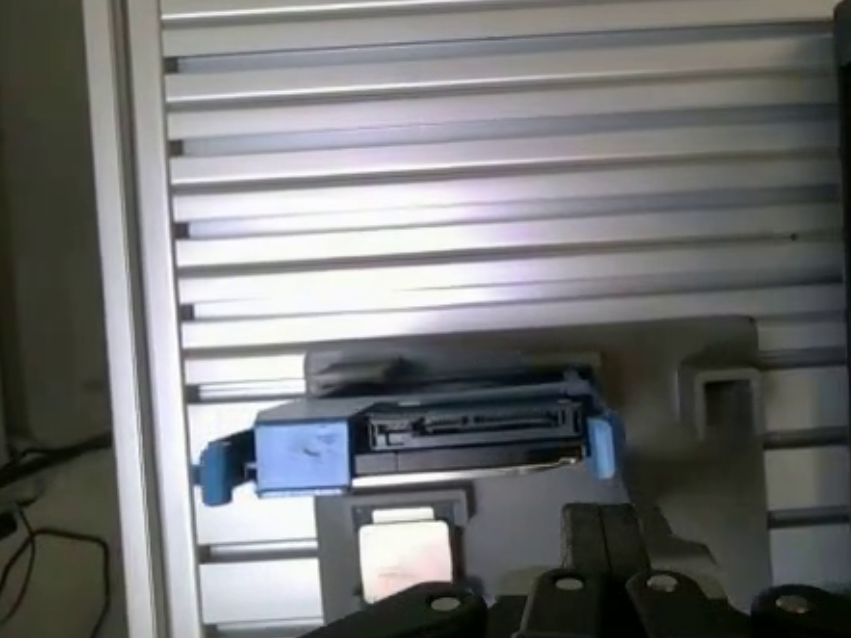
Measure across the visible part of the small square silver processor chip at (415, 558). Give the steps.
True size ≈ 4.3 cm
Edges: (361, 563), (454, 556)
Apparent size = √((454 − 361)² + (563 − 556)²) = 93 px
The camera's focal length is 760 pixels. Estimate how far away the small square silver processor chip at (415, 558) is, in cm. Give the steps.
Distance = focal length × true size / apparent size = 760 × 4.3 / 93 = 35.1 cm
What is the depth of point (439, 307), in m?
0.366
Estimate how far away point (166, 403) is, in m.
0.368
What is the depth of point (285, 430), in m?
0.209
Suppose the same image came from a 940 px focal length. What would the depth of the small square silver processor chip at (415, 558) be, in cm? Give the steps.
Distance = focal length × true size / apparent size = 940 × 4.3 / 93 = 43.5 cm
